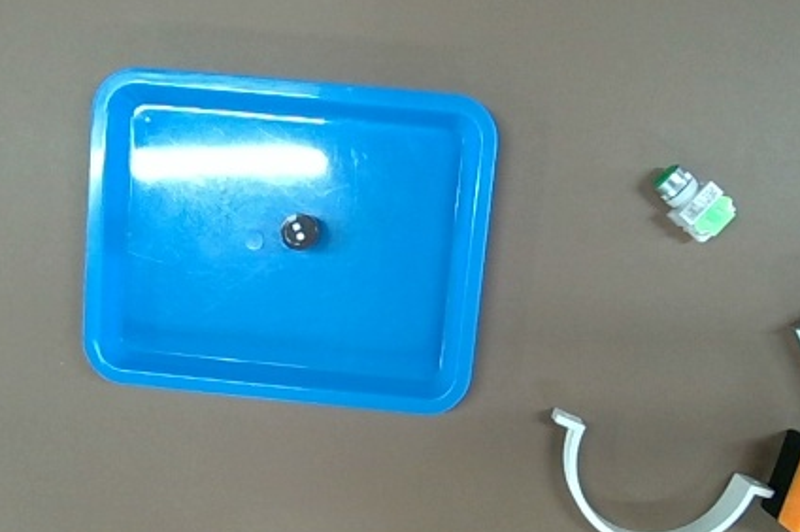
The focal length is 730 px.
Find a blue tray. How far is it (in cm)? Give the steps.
Pixel: (208, 297)
Edge pixels: (90, 220), (484, 258)
Apparent span = √((484 - 90)² + (258 - 220)²) = 396 px
Actual span ≈ 33.1 cm
Depth = focal length · actual span / apparent span = 730 · 33.1 / 396 = 61.0 cm
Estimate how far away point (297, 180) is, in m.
0.62
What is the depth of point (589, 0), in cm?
59.5
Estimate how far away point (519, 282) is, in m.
0.63
